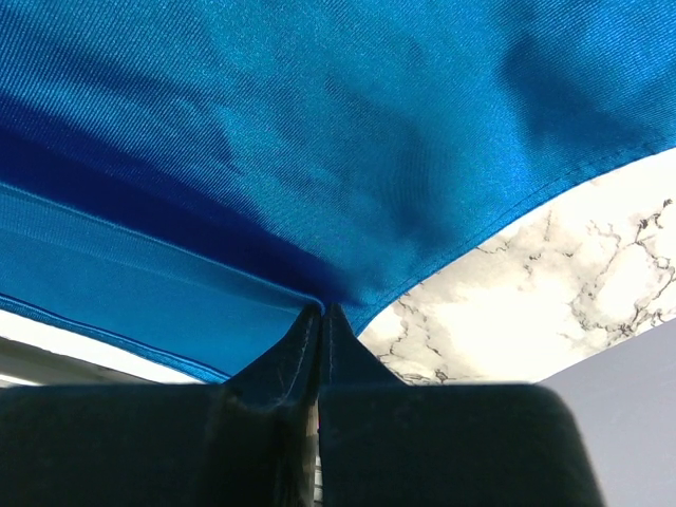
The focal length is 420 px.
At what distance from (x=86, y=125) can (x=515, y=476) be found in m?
0.107

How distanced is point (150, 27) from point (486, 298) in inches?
5.72

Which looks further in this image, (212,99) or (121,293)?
(121,293)

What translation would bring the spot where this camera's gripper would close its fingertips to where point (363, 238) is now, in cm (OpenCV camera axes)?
(1.3, -2.5, -1.8)

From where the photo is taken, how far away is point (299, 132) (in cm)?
10.3

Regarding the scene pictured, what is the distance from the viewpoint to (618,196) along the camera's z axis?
0.137 meters

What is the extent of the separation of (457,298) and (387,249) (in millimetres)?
48

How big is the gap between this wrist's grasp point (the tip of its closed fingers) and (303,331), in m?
0.038

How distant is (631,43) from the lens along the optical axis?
93 millimetres

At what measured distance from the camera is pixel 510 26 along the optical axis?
0.293 feet

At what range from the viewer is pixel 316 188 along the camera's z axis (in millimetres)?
115

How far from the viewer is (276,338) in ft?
0.537

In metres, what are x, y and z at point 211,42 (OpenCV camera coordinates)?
(-0.027, -0.044, 0.085)

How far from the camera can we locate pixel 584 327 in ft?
0.643

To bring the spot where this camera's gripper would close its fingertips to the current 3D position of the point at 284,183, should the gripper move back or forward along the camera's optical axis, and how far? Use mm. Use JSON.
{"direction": "back", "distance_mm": 36}

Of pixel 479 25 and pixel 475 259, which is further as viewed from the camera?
pixel 475 259

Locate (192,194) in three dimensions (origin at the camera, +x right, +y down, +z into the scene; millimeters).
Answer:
(-40, -16, 112)

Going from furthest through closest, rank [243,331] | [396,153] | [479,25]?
[243,331]
[396,153]
[479,25]

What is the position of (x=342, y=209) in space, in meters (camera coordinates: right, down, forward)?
(0.001, -0.013, 0.122)

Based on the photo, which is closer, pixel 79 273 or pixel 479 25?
pixel 479 25

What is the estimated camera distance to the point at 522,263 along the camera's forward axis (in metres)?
0.156

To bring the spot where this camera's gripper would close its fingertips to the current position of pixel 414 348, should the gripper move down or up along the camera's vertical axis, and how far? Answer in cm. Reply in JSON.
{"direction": "down", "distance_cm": 2.3}

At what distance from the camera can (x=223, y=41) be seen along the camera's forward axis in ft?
0.280

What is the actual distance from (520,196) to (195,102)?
9.4cm

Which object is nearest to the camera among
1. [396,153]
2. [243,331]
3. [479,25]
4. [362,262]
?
[479,25]

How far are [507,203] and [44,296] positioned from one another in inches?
6.01

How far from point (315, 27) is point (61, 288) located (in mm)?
115
